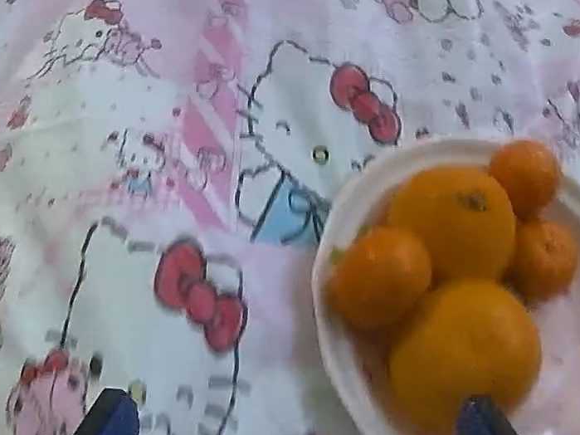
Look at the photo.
Is the mandarin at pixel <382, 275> too wide for the fingers, given they open to 0.9 inches? (yes/no)
Yes.

Which way in the image, up or down, should the robot move the mandarin to put it at the large orange at pixel <469, 342>?
Down.

Keeping the camera still, which direction would the mandarin have to move to be centred left-to-right in the image? Answer left or right.
Left.

